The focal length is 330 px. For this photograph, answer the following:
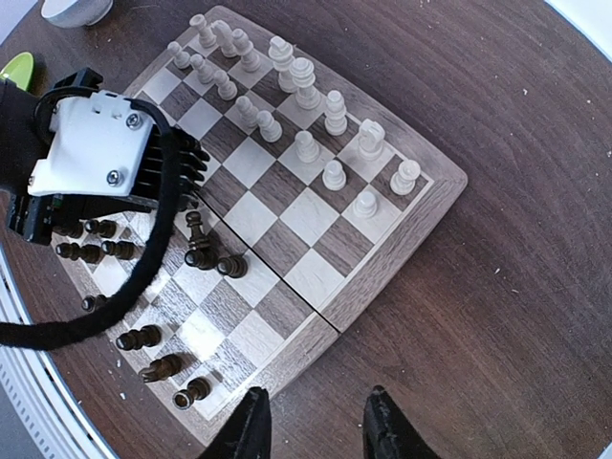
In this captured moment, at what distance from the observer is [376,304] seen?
23.2 cm

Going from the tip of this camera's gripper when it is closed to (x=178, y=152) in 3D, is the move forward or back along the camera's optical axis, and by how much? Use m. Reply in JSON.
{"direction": "forward", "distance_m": 0.020}

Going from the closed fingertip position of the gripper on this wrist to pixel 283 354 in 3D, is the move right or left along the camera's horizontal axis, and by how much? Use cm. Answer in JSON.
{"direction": "left", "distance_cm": 2.0}

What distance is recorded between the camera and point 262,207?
22.6 centimetres

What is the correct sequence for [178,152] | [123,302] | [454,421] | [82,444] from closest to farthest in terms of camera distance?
[123,302]
[178,152]
[454,421]
[82,444]

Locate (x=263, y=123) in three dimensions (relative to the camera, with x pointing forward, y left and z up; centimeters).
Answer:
(21.3, 3.2, 7.0)

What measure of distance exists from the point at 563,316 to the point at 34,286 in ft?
1.736

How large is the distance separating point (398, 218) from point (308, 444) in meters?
0.189

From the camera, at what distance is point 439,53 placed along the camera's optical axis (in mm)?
257

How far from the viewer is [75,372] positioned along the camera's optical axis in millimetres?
250

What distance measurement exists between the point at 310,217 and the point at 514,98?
221mm

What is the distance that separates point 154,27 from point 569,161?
0.462m

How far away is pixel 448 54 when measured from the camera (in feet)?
0.840

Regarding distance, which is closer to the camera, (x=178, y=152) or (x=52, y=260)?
(x=178, y=152)

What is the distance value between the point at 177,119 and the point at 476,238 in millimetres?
260

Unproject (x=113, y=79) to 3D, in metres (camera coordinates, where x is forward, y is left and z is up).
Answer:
(0.296, 0.224, 0.167)

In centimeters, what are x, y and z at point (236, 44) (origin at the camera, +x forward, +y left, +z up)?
(21.3, 5.6, 13.7)

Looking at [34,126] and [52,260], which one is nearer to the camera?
[34,126]

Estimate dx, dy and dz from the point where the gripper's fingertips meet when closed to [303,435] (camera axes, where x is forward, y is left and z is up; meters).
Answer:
(0.129, 0.007, -0.111)

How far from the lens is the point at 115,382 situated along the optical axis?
24.4cm

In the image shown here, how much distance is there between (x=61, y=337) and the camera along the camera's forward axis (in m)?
0.062

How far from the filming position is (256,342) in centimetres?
21.2

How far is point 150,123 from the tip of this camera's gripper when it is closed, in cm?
12.2

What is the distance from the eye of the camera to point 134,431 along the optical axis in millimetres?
235

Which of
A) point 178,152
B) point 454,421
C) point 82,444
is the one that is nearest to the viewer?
point 178,152
